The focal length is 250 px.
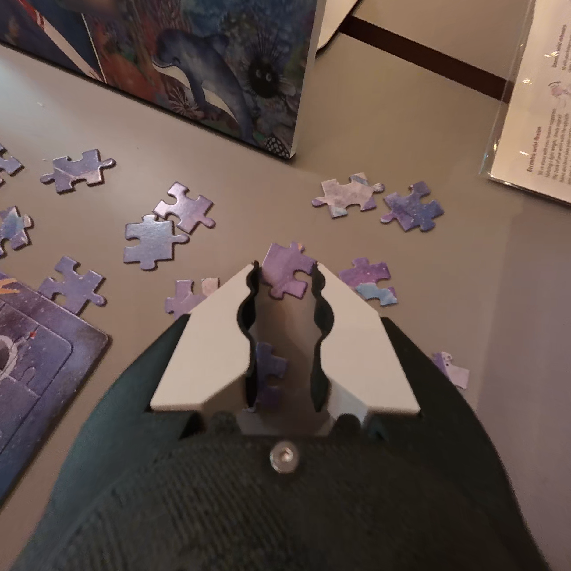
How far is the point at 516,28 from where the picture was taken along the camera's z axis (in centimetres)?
19.7

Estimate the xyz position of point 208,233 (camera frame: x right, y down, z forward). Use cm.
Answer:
(-5.1, -3.5, 16.3)

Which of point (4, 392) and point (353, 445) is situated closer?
point (353, 445)

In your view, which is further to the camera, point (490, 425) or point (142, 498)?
point (490, 425)

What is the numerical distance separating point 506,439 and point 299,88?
22.3cm

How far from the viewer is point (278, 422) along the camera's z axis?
5.39 inches

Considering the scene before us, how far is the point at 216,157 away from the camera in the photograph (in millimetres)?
175

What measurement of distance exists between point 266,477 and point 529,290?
0.189m

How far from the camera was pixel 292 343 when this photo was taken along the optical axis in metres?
0.146

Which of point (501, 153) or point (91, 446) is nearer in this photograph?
point (91, 446)

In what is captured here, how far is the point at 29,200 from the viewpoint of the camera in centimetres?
16.9

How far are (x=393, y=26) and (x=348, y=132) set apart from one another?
10.9cm

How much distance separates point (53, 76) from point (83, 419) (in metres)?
0.252

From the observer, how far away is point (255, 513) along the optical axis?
42 mm

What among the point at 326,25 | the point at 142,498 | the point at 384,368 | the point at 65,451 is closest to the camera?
the point at 142,498

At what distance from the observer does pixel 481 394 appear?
0.455ft

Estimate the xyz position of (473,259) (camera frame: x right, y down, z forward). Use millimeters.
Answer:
(120, -16, 156)

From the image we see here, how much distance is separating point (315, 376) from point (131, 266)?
0.462ft

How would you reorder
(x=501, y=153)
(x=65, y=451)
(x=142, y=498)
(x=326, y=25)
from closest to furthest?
1. (x=142, y=498)
2. (x=65, y=451)
3. (x=501, y=153)
4. (x=326, y=25)

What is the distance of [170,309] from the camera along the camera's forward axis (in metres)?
0.151

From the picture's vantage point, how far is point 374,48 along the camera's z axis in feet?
0.640

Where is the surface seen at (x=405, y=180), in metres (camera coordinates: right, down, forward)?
(0.083, -0.072, 0.169)

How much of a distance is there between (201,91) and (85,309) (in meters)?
0.157
